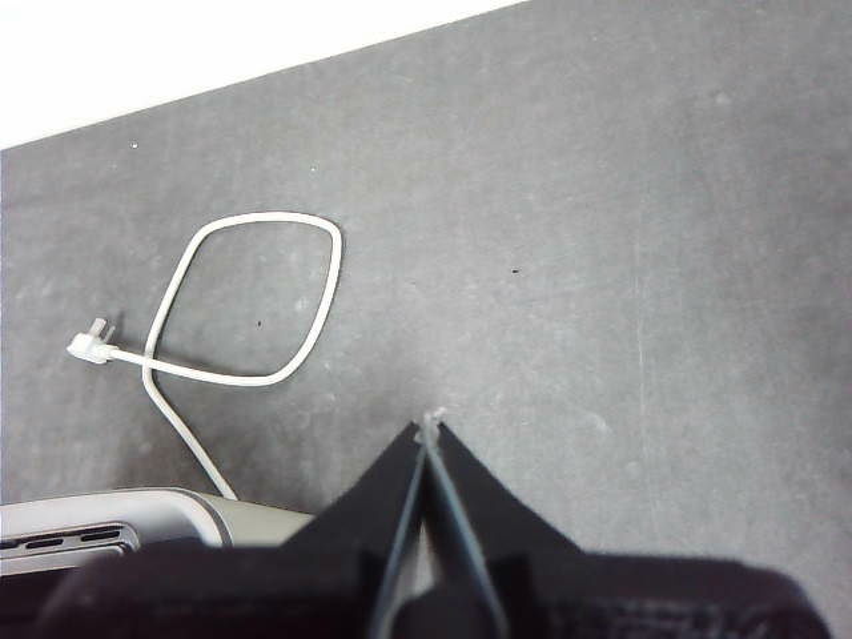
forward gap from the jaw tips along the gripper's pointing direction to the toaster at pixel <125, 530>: 4.2 in.
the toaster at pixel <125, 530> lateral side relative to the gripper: Left.
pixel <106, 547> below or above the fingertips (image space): Below.
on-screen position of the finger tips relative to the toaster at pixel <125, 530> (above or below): Above.
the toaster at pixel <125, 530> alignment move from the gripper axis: Left by 5.6 in, down by 4.7 in.
